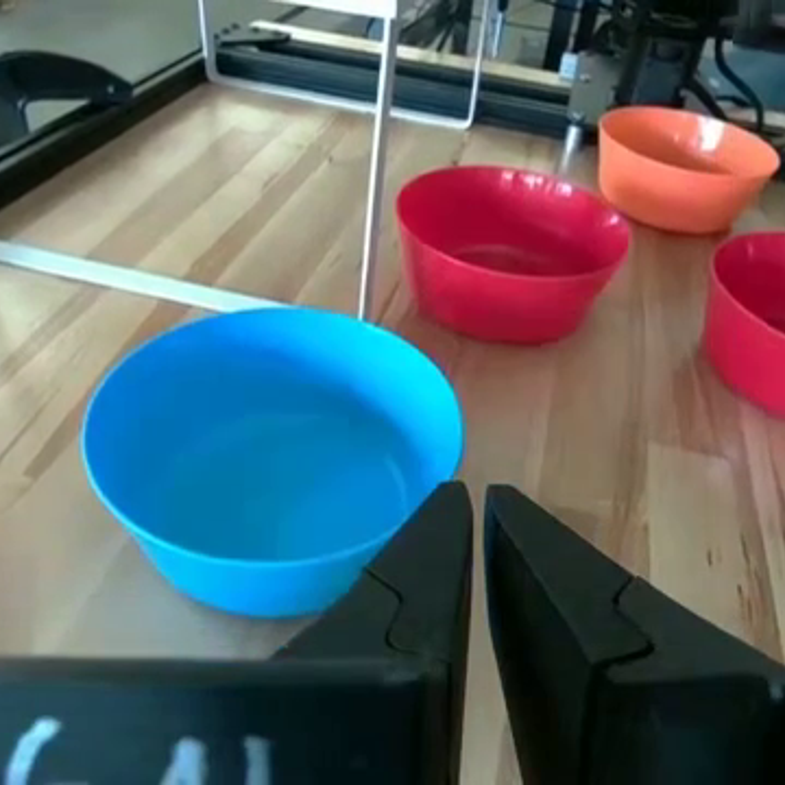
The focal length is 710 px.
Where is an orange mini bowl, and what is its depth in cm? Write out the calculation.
Position in the image: (668, 188)
Endpoints: (600, 149), (757, 193)
Size in pixels = sqrt((757 - 600)^2 + (193 - 149)^2) = 163 px
Actual size ≈ 10.1 cm
Distance from the camera = focal length * actual size / size in pixels = 710 * 10.1 / 163 = 44.0 cm
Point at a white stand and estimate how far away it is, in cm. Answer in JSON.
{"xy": [18, 254], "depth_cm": 35.3}
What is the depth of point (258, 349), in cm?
26.8
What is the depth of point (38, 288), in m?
0.337
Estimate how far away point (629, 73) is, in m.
0.526
